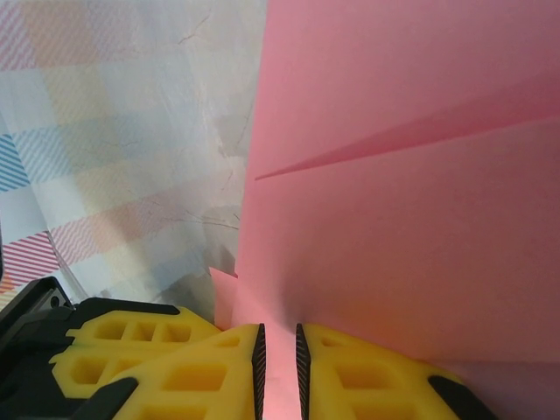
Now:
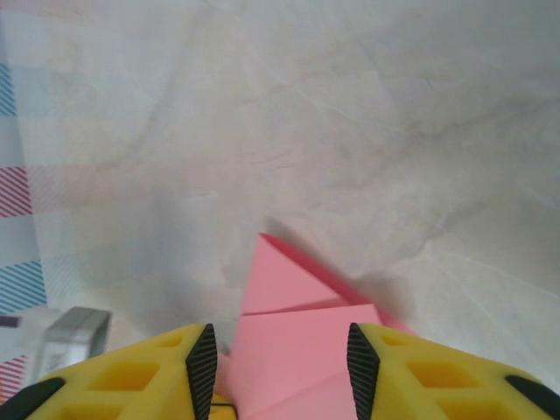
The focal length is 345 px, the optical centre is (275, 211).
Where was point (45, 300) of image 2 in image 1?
[29, 181]
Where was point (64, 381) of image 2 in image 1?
on the gripper
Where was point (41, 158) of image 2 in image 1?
out of view
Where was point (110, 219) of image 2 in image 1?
[41, 51]
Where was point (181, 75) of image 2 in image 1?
out of view
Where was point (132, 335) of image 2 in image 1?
[105, 233]
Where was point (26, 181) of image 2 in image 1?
out of view
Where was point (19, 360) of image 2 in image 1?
[16, 244]
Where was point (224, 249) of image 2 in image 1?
[222, 66]
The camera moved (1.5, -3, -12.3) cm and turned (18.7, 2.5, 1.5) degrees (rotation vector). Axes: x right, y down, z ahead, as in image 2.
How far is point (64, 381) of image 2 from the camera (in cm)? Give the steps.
In image 1: it moves with the camera, so can't triangulate
Depth ≈ 6.2 cm
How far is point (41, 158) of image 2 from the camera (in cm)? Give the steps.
In image 1: out of view, so can't triangulate
Depth ≈ 48.7 cm
